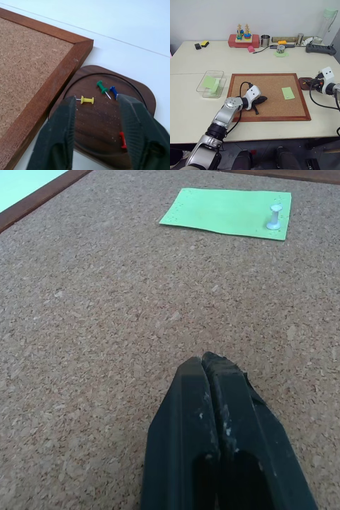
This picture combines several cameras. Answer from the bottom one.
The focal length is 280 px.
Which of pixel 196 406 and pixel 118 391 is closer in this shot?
pixel 196 406

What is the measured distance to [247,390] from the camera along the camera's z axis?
0.240 ft

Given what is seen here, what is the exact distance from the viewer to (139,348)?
115 mm

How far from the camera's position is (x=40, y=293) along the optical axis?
14.3 cm

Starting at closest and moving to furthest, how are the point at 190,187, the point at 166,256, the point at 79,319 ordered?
1. the point at 79,319
2. the point at 166,256
3. the point at 190,187

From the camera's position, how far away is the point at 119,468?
0.286 ft

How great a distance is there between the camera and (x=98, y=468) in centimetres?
8.8

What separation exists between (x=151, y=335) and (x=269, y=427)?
0.07m

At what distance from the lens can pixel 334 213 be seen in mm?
162

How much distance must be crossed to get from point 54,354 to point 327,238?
15.2 centimetres

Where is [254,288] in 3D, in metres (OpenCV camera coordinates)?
(0.040, -0.024, 0.129)

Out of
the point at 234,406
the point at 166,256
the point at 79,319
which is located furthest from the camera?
the point at 166,256

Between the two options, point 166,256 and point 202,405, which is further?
point 166,256

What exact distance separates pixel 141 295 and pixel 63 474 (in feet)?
0.27

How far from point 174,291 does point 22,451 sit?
89mm

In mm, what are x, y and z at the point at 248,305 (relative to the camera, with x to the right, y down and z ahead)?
(35, -15, 123)

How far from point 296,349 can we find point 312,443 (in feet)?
0.12

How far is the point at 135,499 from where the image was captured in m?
0.08

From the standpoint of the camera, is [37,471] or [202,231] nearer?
[37,471]

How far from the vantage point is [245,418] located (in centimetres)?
6.4

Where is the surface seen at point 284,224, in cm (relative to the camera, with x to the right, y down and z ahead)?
(6.7, -6.8, 15.9)

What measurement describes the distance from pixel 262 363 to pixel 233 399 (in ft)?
0.14

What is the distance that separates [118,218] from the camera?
7.15 inches
